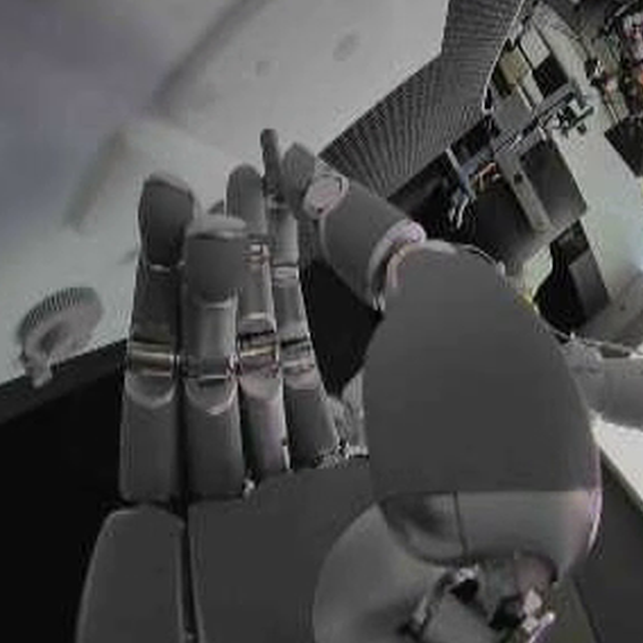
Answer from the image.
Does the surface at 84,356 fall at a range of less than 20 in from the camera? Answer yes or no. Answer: Yes
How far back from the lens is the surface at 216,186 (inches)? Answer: Approximately 7.4 in
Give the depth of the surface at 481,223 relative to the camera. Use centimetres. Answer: Approximately 115.3 cm
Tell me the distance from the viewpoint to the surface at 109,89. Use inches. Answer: Approximately 3.3 in
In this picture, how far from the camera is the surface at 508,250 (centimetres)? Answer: Approximately 111.1 cm
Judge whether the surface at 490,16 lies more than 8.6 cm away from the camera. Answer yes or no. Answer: Yes
